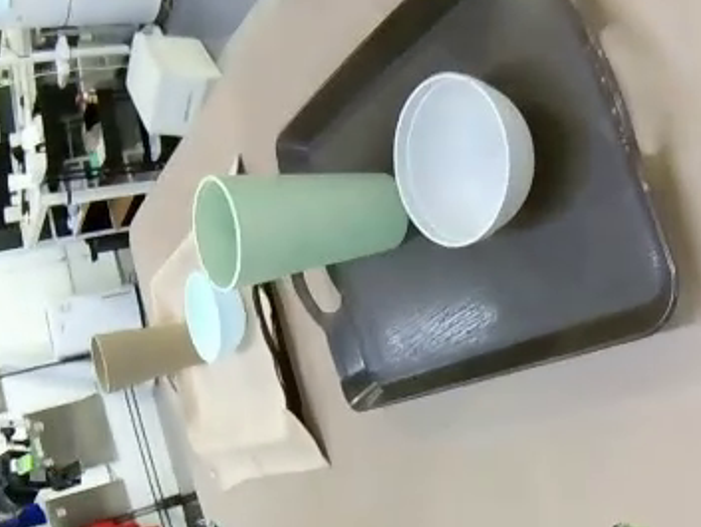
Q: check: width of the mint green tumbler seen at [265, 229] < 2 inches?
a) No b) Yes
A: a) No
